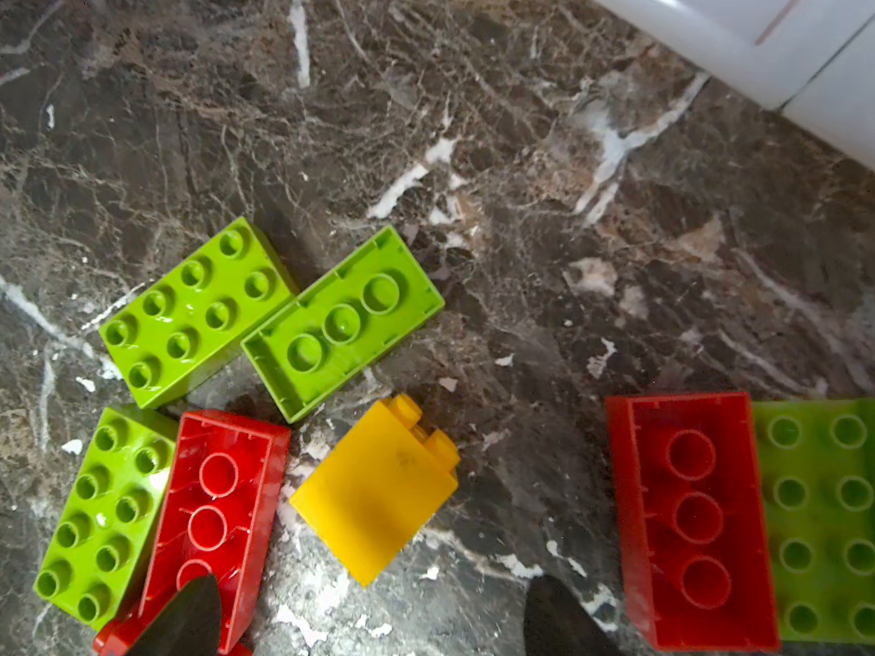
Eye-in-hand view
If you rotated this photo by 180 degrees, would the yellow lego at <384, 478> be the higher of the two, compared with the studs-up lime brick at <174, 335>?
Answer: Yes.
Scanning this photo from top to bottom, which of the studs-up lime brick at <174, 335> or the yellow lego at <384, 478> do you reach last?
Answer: The yellow lego.
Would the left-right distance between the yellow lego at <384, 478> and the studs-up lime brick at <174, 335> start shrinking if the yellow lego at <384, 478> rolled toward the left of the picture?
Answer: Yes.
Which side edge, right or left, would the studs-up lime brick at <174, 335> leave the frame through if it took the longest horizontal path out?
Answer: Right.
